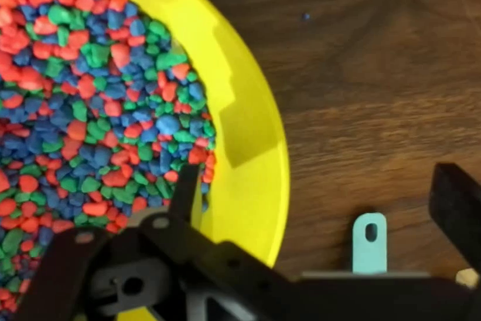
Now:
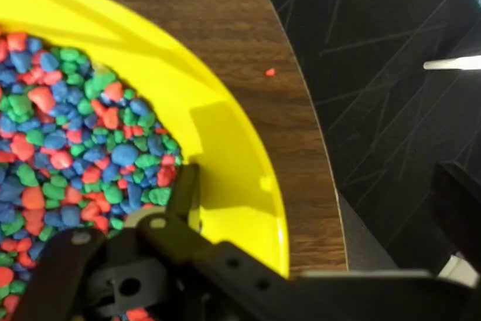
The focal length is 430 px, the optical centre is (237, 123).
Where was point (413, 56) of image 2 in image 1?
out of view
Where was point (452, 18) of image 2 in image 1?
out of view
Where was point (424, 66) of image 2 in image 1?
out of view
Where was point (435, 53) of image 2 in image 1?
out of view
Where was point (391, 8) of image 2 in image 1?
out of view
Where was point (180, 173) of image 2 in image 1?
moved
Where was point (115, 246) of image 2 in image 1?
on the gripper
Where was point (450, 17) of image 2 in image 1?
out of view
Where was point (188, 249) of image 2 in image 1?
on the gripper
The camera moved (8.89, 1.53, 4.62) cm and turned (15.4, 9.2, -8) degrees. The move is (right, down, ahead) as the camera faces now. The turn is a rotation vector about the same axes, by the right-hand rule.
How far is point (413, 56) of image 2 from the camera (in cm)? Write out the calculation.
Same point in image 1: out of view, so can't triangulate
Estimated depth ≈ 158.2 cm
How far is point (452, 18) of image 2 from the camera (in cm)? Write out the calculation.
Same point in image 1: out of view, so can't triangulate
Estimated depth ≈ 161.6 cm
